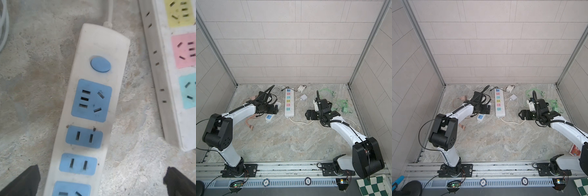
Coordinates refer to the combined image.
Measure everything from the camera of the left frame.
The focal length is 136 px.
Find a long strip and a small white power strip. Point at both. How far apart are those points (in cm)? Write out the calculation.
Long strip: at (187, 125), depth ≈ 15.3 cm
Small white power strip: at (94, 53), depth ≈ 13.5 cm
Offset in the image plane ≈ 12.5 cm
Depth offset = 15.3 - 13.5 = 1.8 cm
Distance = √(offset in the image plane² + depth offset²) = √(12.5² + 1.8²) = 12.6 cm
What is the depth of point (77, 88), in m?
0.132
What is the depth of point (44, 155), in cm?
15.2
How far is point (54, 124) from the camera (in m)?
0.154
